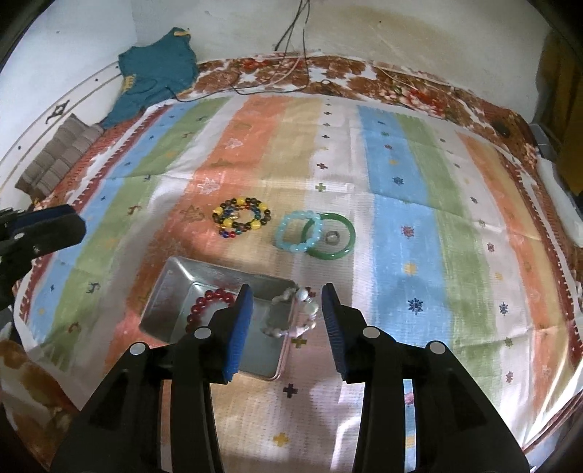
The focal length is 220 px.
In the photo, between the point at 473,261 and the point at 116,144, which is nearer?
the point at 473,261

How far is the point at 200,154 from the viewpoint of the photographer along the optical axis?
0.42m

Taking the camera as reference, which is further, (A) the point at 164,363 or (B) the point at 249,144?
(B) the point at 249,144

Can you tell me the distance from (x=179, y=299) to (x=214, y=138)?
36.5cm

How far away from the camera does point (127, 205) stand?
0.34m

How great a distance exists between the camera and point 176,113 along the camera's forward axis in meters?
0.56

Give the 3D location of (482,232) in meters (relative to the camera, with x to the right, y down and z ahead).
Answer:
(0.355, -0.010, 0.303)

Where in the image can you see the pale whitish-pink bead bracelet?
(301,315)

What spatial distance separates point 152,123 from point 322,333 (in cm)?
72.7

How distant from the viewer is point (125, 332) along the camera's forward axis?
207mm

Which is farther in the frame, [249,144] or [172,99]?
[172,99]

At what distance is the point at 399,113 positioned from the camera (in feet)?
1.77

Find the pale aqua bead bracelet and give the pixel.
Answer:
(297, 233)

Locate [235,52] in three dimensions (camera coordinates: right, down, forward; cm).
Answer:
(-25.1, -85.1, 74.1)

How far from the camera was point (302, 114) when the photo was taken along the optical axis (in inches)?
19.66

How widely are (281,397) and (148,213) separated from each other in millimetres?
342

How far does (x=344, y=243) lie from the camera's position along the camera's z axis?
293 mm

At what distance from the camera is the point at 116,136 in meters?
0.53

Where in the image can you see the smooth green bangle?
(345,250)

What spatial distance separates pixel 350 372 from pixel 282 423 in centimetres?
17.0
